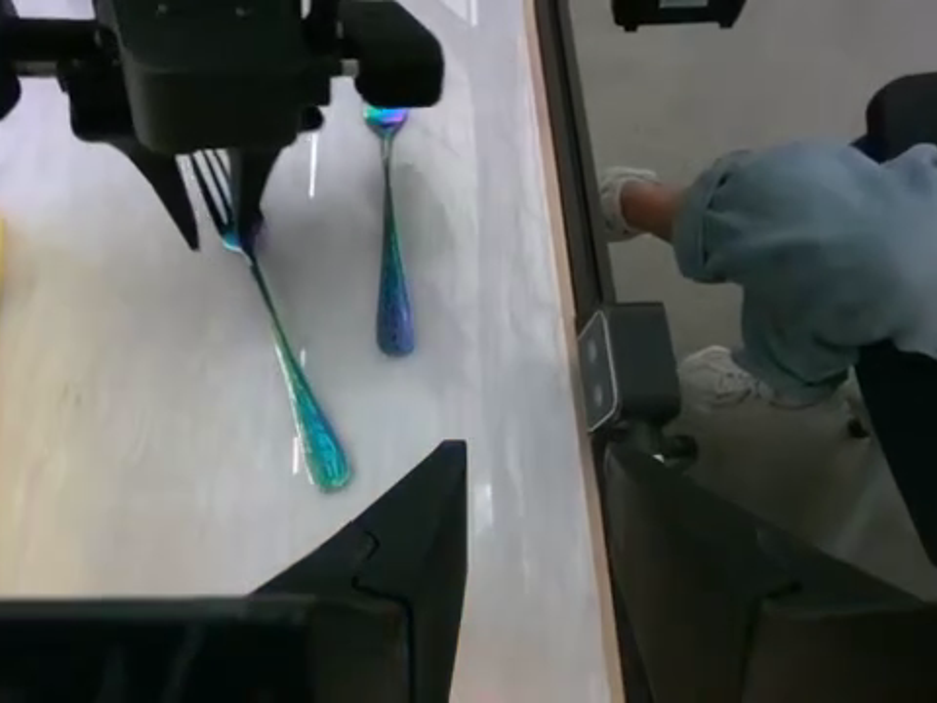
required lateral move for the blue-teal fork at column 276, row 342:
Left.
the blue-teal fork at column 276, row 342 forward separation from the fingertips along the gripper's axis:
175 mm.
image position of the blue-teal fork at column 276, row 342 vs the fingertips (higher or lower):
Higher.
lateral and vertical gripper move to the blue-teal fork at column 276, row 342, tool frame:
Left: 104 mm and down: 36 mm.
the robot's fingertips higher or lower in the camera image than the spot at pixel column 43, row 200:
Lower.
